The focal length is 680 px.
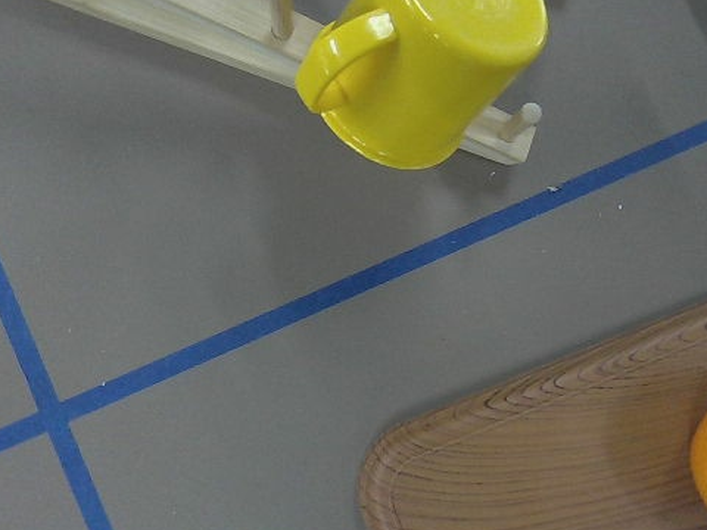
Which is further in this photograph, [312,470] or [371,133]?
[312,470]

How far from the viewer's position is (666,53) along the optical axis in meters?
0.35

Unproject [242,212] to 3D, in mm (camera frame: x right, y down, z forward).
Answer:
(-54, -25, 331)

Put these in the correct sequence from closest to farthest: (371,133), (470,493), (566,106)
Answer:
(371,133)
(470,493)
(566,106)

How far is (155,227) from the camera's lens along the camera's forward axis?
0.33m

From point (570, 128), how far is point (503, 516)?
192mm

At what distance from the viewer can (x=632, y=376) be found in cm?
32.8

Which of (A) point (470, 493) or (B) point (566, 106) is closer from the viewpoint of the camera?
(A) point (470, 493)

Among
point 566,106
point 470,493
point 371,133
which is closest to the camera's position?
point 371,133

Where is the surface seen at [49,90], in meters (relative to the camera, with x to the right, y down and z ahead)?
(-0.145, -0.083, 0.327)

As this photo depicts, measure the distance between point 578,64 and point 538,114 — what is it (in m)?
0.08

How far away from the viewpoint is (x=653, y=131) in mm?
346

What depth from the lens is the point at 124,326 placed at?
1.071 ft

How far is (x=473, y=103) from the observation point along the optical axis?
0.823 ft

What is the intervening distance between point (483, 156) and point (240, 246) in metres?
0.13

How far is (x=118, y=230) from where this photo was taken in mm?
327

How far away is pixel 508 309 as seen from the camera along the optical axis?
1.109 ft

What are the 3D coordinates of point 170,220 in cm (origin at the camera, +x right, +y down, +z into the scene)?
(-8.8, -2.2, 32.9)

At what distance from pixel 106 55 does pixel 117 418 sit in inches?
6.84

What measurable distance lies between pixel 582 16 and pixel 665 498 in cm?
24.2

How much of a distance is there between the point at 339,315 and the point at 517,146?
4.65 inches

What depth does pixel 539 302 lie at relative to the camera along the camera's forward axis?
339 mm

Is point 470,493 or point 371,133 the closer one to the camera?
point 371,133
